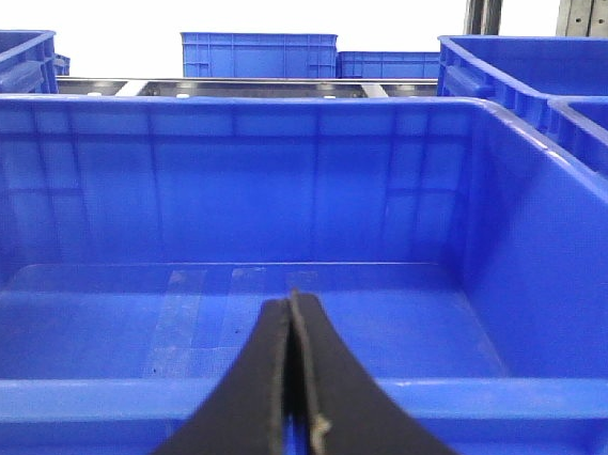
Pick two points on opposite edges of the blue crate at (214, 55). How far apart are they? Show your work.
Real size ≈ 36.7 cm
Edges: (182, 54), (335, 57)
Apparent size = √((335 - 182)² + (57 - 54)²) = 153 px
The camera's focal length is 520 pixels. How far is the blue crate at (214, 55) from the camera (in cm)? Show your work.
Distance = focal length × real size / apparent size = 520 × 36.7 / 153 = 124.7 cm
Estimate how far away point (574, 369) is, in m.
0.29
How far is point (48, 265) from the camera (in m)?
0.47
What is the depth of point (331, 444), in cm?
6.4
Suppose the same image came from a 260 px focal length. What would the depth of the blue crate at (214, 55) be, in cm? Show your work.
Distance = focal length × real size / apparent size = 260 × 36.7 / 153 = 62.4 cm
